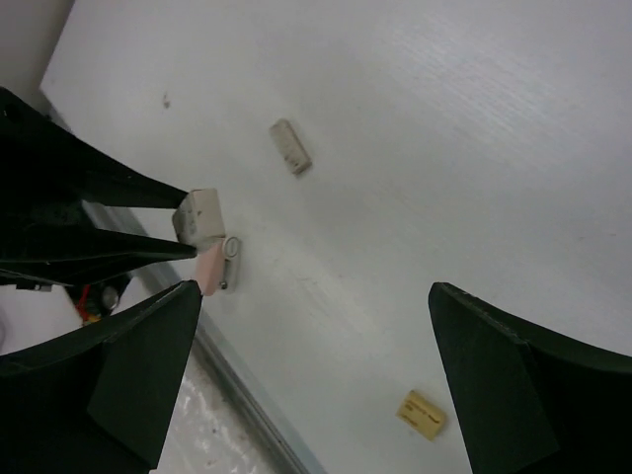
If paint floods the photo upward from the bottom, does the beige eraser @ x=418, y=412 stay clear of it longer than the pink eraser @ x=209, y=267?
No

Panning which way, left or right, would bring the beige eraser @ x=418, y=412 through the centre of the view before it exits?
Right

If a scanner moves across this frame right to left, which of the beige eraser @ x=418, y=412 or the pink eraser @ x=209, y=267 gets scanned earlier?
The beige eraser

